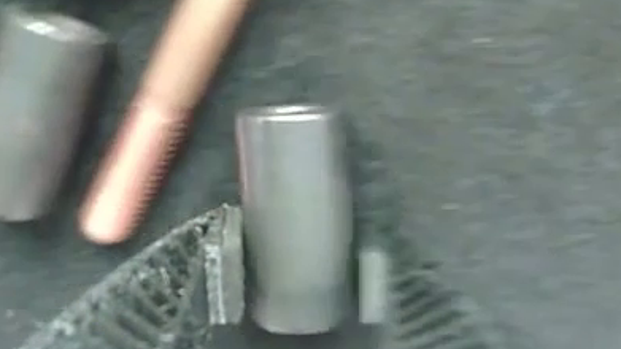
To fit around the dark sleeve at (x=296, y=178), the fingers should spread 0.7 inches.
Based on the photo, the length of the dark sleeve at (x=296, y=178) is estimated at 1.5 inches.
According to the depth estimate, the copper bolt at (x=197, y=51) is 5.0 inches from the camera.
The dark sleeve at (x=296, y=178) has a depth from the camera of 4.5 inches.
